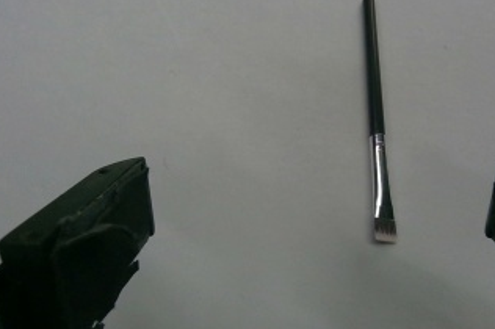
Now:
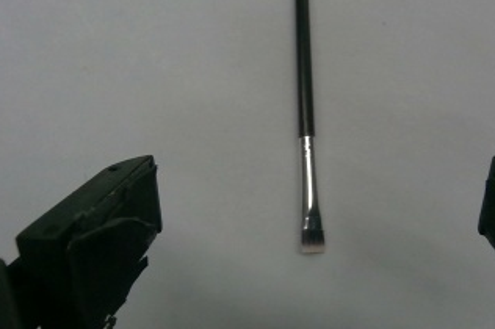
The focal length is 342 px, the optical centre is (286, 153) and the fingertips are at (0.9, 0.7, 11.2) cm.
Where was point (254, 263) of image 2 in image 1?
[324, 250]
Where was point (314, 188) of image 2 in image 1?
[385, 181]
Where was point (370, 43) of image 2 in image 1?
[434, 62]
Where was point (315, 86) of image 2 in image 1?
[384, 94]
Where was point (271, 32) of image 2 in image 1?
[342, 49]
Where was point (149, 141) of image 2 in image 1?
[226, 134]
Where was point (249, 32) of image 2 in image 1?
[322, 48]
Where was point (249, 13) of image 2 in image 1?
[322, 34]
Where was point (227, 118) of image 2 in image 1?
[300, 117]
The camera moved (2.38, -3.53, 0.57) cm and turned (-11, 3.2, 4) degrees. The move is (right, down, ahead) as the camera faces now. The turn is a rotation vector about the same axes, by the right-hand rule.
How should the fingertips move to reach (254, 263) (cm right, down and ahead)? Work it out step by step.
Match in image 1: (324, 250)
Lens distortion: small
Corrected for the turn = (324, 250) rotated by (11, -3.2, -4) degrees = (308, 180)
Parallax in y = 180 - 263 = -83 px
Pixels from centre = 180 - 153 = 27 px
Depth = (focal length * move down - pixels from centre * move ahead) / parallax = (342 * (-3.53) - 27 * 0.57) / (-83) = (-1207.26 - 15.39) / (-83) = -1222.65 / (-83) = 14.7 cm
Right of the camera = (x - centre x) * depth / focal length = (254 - 286) * 14.7 / 342 = -1.4 cm
Down from the camera = (y - centre y) * depth / focal length = (263 - 153) * 14.7 / 342 = 4.7 cm
From the fingertips = (right, down, depth) - fingertips = (-1.4, 4.7, 14.7) - (0.9, 0.7, 11.2) = (-2.3, 4.0, 3.5) cm
Between the fingers? no
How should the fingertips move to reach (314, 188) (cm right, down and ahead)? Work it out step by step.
Match in image 1: (385, 181)
Lens distortion: small
Corrected for the turn = (385, 181) rotated by (11, -3.2, -4) degrees = (364, 109)
Parallax in y = 109 - 188 = -79 px
Pixels from centre = 109 - 153 = -44 px
Depth = (focal length * move down - pixels from centre * move ahead) / parallax = (342 * (-3.53) - (-44) * 0.57) / (-79) = (-1207.26 - (-25.08)) / (-79) = -1182.18 / (-79) = 15.0 cm
Right of the camera = (x - centre x) * depth / focal length = (314 - 286) * 15.0 / 342 = 1.2 cm
Down from the camera = (y - centre y) * depth / focal length = (188 - 153) * 15.0 / 342 = 1.5 cm
From the fingertips = (right, down, depth) - fingertips = (1.2, 1.5, 15.0) - (0.9, 0.7, 11.2) = (0.3, 0.8, 3.8) cm
Between the fingers? no
